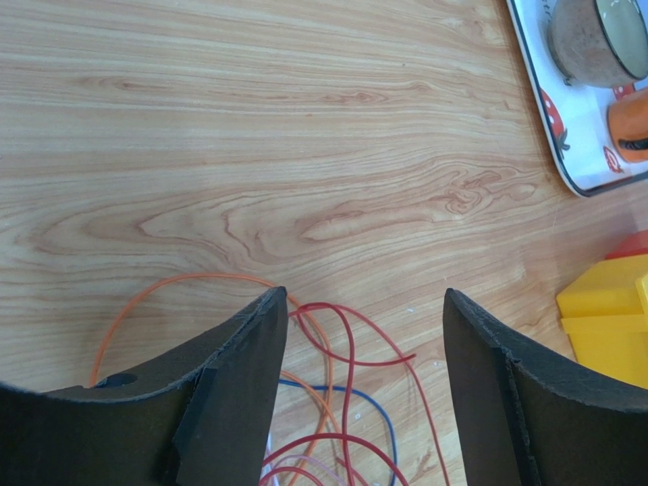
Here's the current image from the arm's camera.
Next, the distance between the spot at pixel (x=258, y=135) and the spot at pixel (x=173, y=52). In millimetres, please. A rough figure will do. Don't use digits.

fifty-seven millimetres

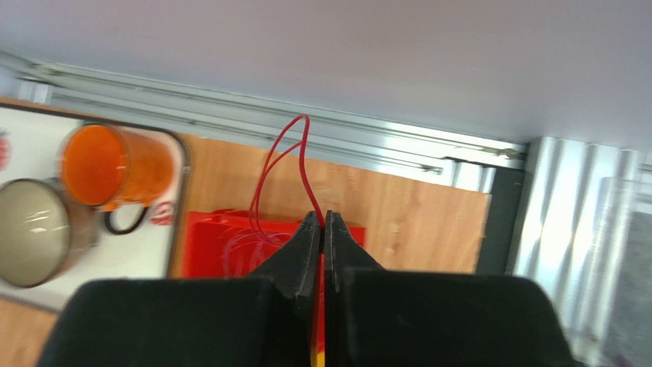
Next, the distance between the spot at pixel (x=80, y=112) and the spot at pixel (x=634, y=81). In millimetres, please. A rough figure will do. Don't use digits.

five hundred eighty-six millimetres

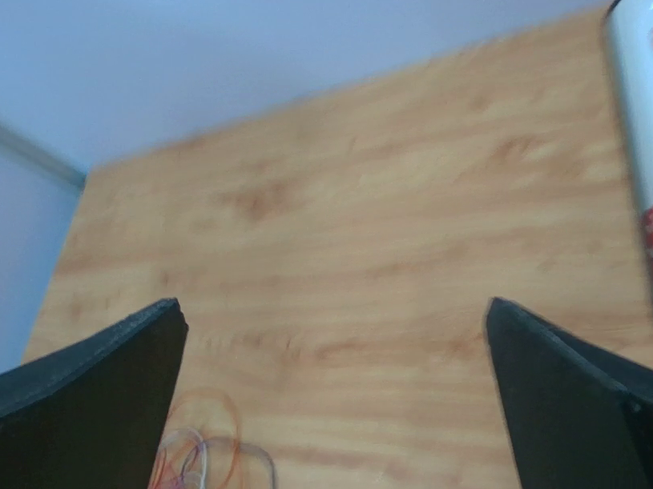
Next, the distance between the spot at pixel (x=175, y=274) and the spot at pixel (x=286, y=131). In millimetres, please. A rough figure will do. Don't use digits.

two hundred thirty-nine millimetres

